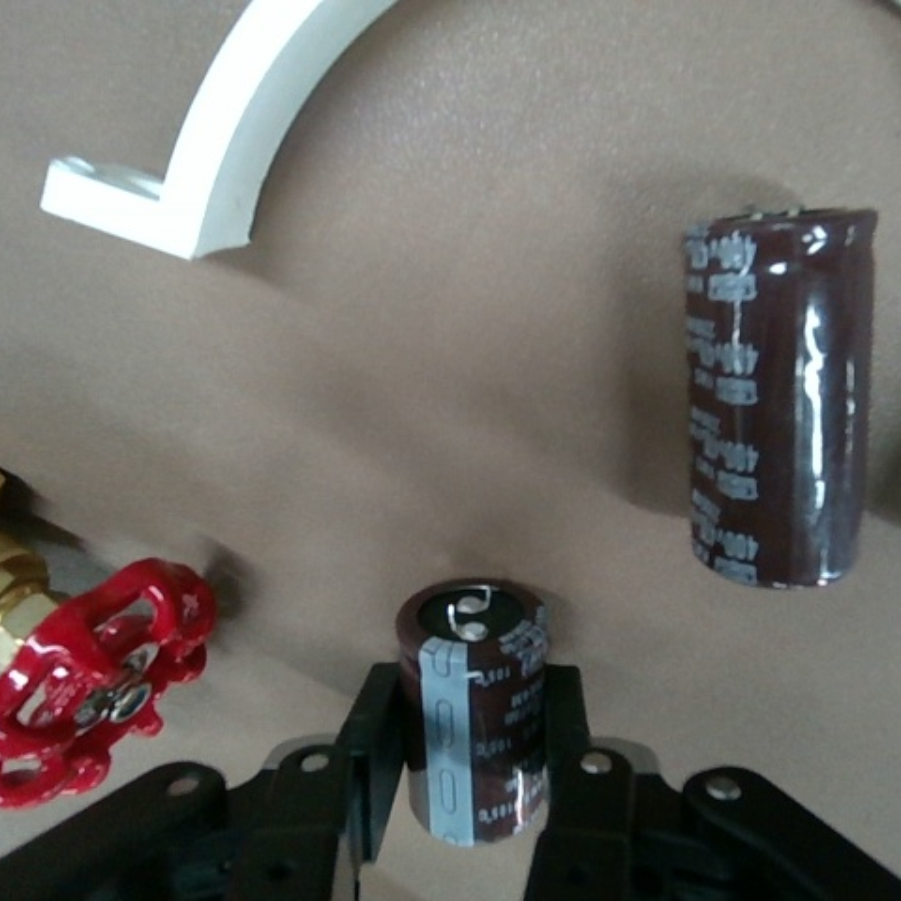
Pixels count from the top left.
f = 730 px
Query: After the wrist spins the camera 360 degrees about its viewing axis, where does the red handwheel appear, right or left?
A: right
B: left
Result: B
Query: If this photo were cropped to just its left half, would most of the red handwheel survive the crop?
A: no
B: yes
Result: B
